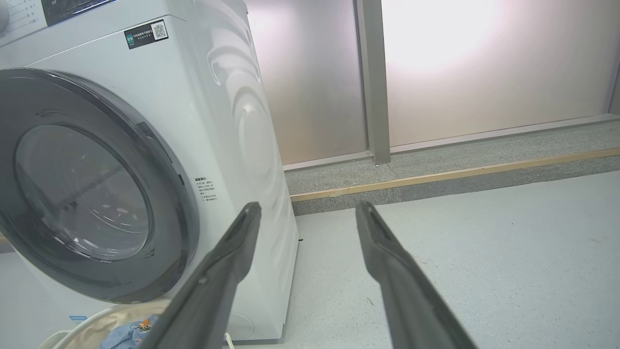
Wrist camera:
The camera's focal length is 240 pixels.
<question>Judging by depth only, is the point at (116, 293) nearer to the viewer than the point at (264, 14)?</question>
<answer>Yes.</answer>
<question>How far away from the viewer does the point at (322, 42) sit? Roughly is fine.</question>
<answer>Measured from the camera, the point at (322, 42) is 120 centimetres away.</answer>
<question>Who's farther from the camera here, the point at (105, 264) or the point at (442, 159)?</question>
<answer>Between the point at (442, 159) and the point at (105, 264), the one that lies farther from the camera is the point at (442, 159).</answer>
